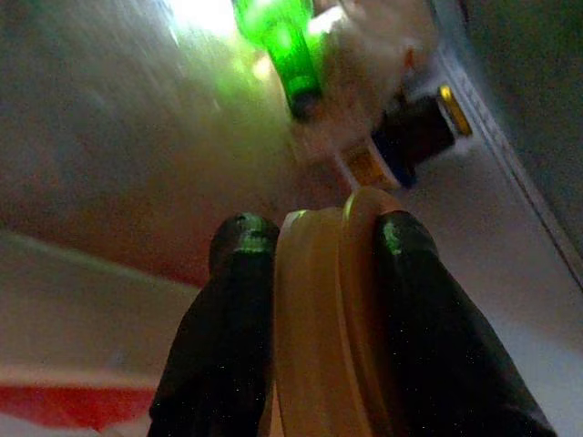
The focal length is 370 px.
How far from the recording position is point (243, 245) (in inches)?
3.14

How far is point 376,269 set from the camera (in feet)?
0.266

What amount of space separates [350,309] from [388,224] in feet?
0.081

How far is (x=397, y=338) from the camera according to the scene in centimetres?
6.7

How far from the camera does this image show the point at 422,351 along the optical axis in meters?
0.060

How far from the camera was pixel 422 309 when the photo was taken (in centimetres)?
6.4

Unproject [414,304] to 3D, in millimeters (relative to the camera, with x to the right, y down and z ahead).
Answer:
(21, 16, 65)

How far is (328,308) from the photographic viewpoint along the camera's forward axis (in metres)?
0.072

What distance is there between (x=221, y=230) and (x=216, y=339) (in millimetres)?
33

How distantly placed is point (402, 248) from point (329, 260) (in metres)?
0.015

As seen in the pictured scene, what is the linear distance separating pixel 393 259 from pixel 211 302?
37mm

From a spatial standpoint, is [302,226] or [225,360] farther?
[302,226]

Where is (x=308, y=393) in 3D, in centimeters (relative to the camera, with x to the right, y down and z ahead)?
(0.3, 3.2, 6.7)

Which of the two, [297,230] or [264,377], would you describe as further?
[297,230]

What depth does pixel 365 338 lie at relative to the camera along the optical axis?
0.223 ft

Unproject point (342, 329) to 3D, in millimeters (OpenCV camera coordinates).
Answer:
(9, 21, 69)

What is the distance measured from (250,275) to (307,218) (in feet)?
0.089

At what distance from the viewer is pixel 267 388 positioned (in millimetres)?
60

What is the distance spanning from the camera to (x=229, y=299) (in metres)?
0.067

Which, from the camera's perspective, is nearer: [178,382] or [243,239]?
[178,382]
